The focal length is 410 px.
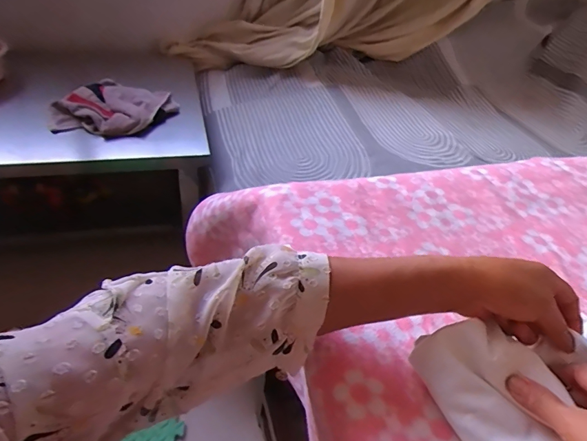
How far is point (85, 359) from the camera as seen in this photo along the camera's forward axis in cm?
25.0

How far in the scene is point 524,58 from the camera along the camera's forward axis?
1647 mm

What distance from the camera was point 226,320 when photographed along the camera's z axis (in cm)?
32.3

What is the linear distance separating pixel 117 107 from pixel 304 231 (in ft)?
2.893

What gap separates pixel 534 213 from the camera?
0.576 meters

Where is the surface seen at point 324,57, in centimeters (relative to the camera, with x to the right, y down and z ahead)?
(12.0, -62.4, 156.0)

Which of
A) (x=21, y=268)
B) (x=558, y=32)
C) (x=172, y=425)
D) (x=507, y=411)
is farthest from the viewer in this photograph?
(x=558, y=32)

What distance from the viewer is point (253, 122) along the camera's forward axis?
1232mm

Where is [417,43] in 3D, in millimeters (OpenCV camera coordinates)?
(458, -651, 1500)

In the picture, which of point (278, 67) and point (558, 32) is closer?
point (278, 67)

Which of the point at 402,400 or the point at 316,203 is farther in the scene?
the point at 316,203

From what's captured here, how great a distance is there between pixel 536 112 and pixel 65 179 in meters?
1.582

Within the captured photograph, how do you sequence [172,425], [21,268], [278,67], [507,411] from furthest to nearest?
[278,67], [21,268], [172,425], [507,411]

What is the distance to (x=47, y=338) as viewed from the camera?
0.249m

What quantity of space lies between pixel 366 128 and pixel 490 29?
3.246ft

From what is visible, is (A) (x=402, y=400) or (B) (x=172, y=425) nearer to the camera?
(A) (x=402, y=400)

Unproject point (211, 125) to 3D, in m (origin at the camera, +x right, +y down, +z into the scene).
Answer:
(-0.242, -0.280, 1.196)

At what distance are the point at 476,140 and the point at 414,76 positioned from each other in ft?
1.601

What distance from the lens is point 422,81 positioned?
5.104 feet

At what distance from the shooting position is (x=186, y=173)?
120.5 centimetres

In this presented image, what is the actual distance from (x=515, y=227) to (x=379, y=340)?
0.281 metres

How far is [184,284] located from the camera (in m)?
0.322

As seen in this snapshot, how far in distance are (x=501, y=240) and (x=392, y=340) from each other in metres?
0.231
